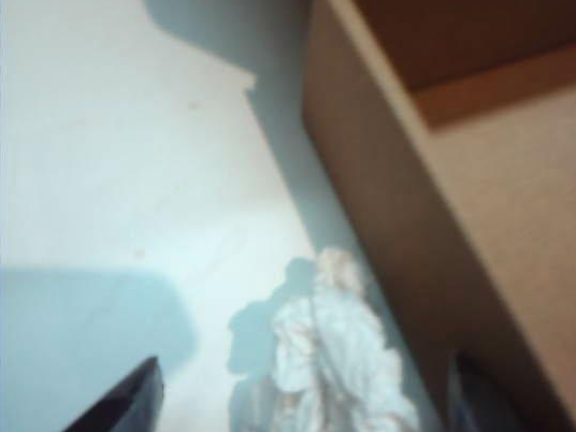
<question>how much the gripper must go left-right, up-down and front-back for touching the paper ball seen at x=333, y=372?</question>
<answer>Right: 0.6 cm, then up: 0.4 cm, then back: 0.3 cm.</answer>
